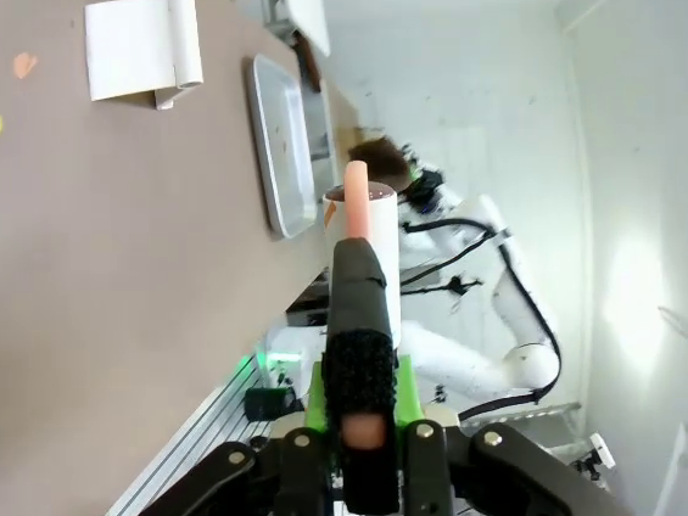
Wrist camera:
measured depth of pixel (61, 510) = 24.6 cm
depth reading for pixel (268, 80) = 87.0 cm
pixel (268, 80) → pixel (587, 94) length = 329.0 cm
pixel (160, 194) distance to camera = 46.2 cm
